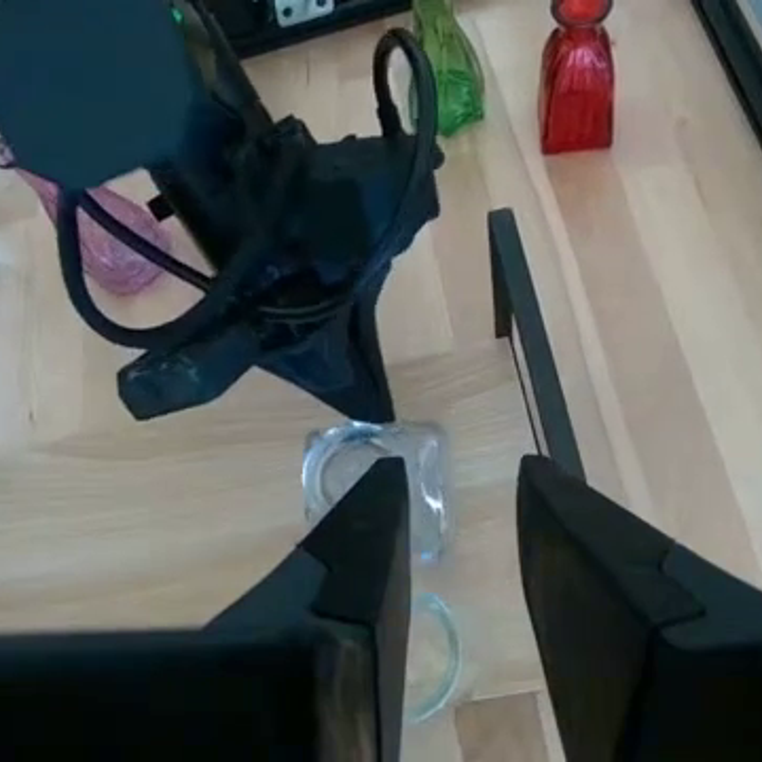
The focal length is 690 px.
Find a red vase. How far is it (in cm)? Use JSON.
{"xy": [578, 51], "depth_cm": 44.7}
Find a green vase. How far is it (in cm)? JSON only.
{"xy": [445, 43], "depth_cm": 51.0}
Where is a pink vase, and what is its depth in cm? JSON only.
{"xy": [117, 265], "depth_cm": 51.8}
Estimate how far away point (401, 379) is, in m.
0.43
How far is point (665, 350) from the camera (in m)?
0.45
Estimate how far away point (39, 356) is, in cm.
54.2
